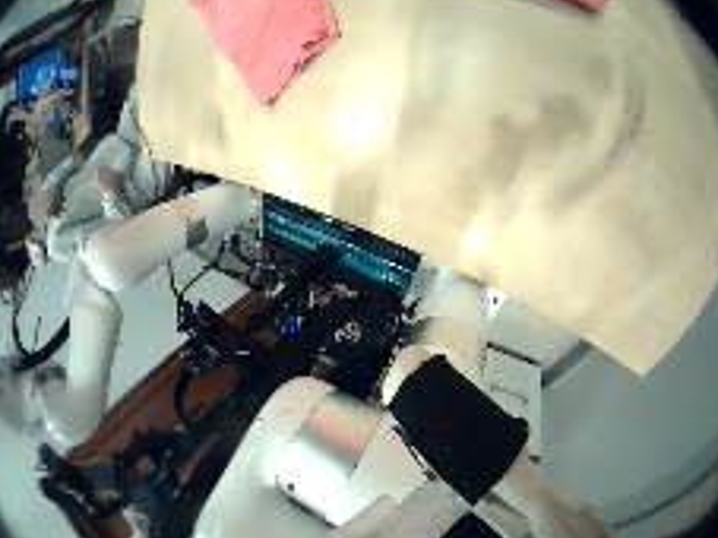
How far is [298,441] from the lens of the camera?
12.9cm

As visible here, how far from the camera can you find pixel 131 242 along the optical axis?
0.259 meters

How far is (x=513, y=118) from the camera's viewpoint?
0.612 ft

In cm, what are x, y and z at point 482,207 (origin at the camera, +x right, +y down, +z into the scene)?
(13.6, -6.9, 24.5)

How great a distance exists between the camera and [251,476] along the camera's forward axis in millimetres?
117

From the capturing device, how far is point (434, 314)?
25.3 cm

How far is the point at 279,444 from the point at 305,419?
0.081ft

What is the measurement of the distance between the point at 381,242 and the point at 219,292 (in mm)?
1817

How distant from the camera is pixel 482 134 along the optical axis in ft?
0.686

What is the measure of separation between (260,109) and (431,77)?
0.794 feet

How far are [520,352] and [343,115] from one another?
1287 mm

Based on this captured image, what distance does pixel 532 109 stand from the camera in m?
0.173

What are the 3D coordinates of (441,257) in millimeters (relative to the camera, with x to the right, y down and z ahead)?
(105, -15, 297)

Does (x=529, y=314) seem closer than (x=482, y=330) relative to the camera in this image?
No

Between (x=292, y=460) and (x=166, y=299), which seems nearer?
(x=292, y=460)

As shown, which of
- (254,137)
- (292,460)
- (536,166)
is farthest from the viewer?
(254,137)

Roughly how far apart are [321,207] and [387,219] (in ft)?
0.334

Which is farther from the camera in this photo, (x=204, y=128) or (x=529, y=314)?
(x=529, y=314)

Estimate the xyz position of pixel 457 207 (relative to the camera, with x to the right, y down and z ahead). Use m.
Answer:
(0.112, -0.071, 0.259)

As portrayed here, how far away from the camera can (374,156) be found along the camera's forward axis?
272 mm

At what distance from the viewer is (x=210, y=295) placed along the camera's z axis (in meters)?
1.701

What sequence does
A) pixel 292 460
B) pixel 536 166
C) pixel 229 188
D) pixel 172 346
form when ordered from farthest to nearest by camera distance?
pixel 172 346, pixel 229 188, pixel 536 166, pixel 292 460

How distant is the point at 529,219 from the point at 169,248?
499 mm
